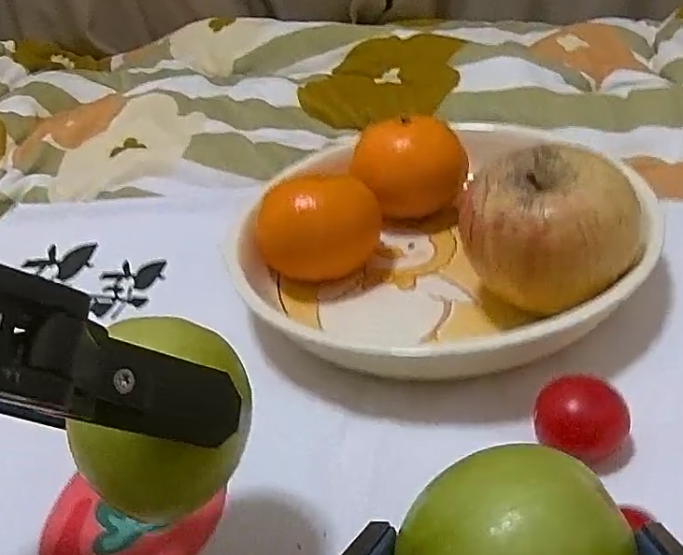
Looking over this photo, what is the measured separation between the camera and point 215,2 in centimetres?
139.9

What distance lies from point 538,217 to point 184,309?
0.183m

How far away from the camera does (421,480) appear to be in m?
0.233

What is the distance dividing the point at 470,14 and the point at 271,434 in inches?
48.17

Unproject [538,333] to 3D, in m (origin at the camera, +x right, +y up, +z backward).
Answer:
(0.068, -0.019, -0.233)

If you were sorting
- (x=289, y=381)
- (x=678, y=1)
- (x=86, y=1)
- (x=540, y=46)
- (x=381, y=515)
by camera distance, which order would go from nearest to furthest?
(x=381, y=515) < (x=289, y=381) < (x=540, y=46) < (x=678, y=1) < (x=86, y=1)

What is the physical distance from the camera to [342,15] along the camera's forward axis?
1.279 meters

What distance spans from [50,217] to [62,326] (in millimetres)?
406

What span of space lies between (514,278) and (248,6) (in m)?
1.309

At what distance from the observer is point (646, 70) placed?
1.023 m

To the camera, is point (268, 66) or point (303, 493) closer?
point (303, 493)

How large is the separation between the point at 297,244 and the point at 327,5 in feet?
3.573

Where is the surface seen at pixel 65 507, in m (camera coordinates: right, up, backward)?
(-0.113, -0.085, -0.251)

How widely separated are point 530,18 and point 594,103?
0.579 metres

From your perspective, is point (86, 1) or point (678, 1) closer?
point (678, 1)

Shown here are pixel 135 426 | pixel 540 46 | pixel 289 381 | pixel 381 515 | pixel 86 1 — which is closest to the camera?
pixel 135 426

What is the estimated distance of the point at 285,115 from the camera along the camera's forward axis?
0.992 m

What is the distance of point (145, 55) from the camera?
1.453 metres

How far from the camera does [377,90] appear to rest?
981 mm

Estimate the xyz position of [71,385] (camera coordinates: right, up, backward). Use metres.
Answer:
(-0.045, -0.016, -0.108)

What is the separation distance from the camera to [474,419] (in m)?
0.251

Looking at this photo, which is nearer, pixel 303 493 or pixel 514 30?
pixel 303 493

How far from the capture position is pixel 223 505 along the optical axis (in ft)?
0.786
